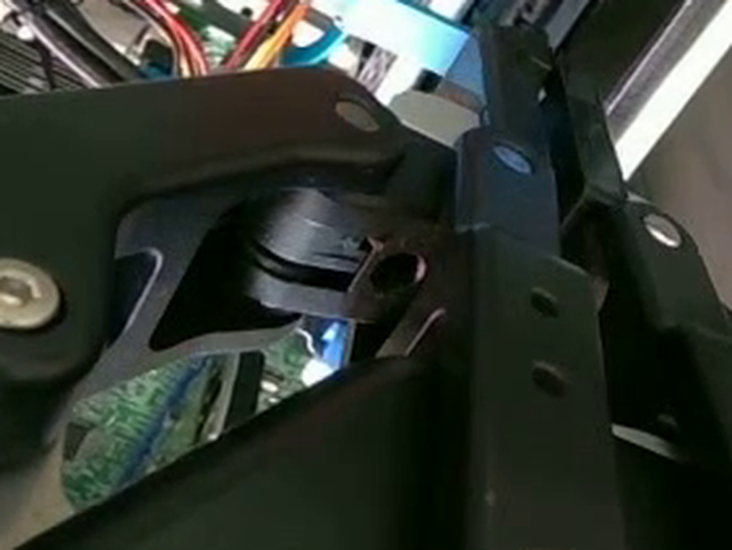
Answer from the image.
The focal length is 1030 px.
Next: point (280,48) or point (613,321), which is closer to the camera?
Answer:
Closer: point (613,321)
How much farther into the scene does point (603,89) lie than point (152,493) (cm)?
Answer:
Depth difference is 9.5 cm.
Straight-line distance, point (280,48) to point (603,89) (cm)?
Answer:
Estimated: 11.1 cm.
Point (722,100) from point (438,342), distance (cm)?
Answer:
They're about 21.9 cm apart.
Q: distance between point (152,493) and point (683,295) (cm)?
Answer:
The distance is about 6.3 cm.
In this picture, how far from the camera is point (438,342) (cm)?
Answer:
The depth is 9.2 cm.
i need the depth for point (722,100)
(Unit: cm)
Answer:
Estimated at 28.2 cm.
